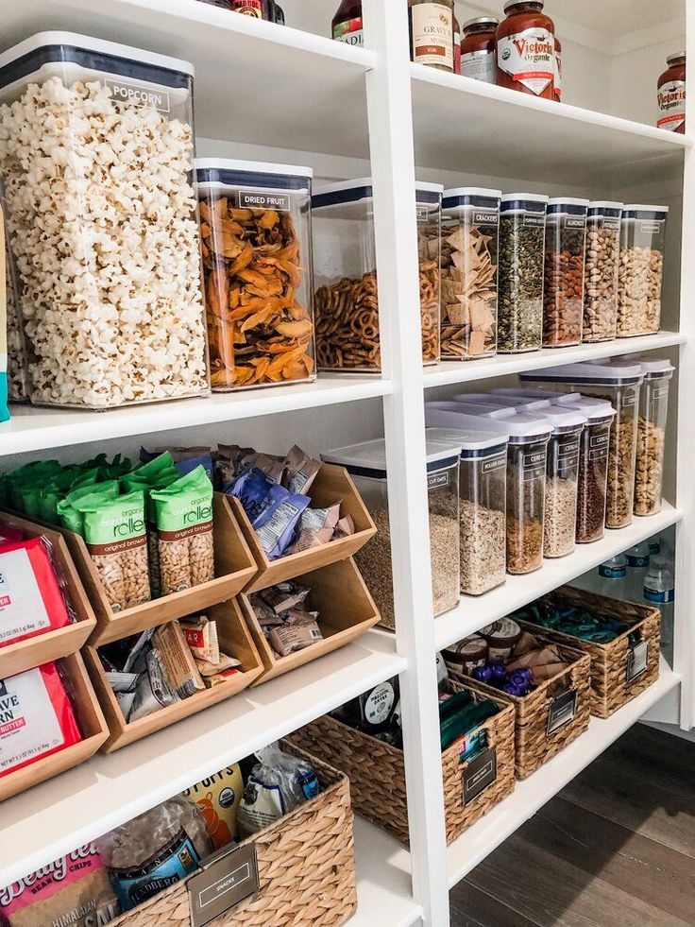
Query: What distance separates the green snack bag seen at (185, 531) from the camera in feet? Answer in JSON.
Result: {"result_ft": 4.2}
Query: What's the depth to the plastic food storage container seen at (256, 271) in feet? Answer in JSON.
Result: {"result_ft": 4.4}
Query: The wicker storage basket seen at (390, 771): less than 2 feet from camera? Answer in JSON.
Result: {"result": false}
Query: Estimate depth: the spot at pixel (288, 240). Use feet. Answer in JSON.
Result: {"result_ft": 4.5}
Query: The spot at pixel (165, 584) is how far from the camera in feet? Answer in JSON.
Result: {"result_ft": 4.2}
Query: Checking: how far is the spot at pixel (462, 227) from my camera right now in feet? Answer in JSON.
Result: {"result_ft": 5.4}
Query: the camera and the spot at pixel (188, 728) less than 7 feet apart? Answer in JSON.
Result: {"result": true}
